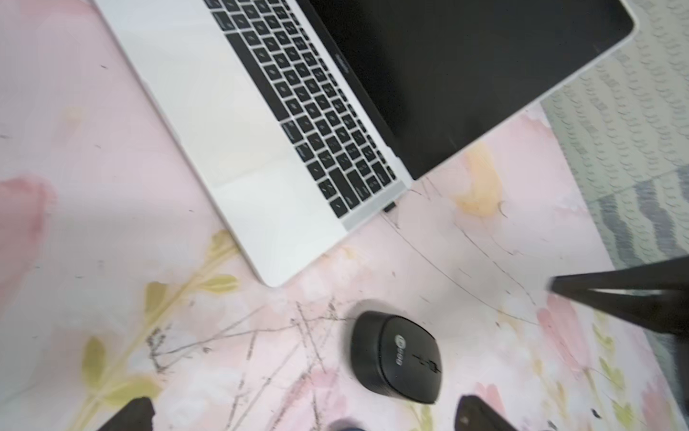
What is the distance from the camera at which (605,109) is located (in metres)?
0.719

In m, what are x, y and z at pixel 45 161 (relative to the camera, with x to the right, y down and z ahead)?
(-0.191, -0.032, 0.185)

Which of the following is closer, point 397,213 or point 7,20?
point 7,20

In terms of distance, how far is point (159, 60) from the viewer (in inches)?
9.78

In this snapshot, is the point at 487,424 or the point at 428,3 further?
the point at 428,3

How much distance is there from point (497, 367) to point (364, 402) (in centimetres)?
18.0

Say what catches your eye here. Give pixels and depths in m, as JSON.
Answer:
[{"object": "slim silver laptop", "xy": [230, 117], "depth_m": 0.267}]

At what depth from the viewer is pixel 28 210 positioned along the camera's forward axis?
0.559 feet

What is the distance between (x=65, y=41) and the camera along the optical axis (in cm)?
21.8

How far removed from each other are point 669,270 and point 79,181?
36.6 centimetres

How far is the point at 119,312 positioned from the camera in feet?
0.588

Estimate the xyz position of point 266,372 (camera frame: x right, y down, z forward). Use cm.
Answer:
(-5.6, 10.5, 21.7)

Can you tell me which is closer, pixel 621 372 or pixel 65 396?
pixel 65 396

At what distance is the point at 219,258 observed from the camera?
22.6cm

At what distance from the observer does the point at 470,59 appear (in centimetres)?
32.8

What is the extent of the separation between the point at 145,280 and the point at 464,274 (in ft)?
1.073

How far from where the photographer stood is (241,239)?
233 mm

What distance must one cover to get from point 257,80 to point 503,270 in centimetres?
36.0
